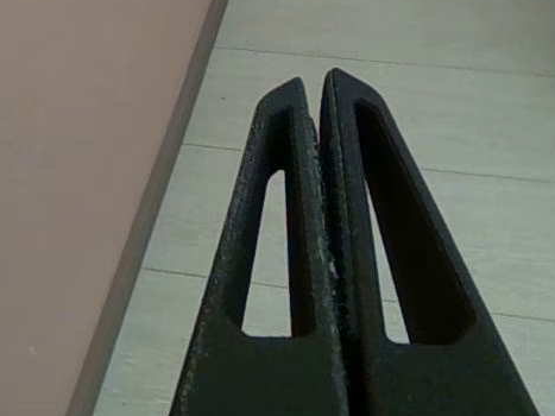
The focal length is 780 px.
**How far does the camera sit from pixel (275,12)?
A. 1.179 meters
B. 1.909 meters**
A

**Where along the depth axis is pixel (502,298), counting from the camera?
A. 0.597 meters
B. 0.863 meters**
B

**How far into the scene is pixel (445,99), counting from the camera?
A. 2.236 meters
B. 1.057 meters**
B

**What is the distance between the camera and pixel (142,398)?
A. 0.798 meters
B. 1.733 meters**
A

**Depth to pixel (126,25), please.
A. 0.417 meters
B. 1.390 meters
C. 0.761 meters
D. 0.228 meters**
C

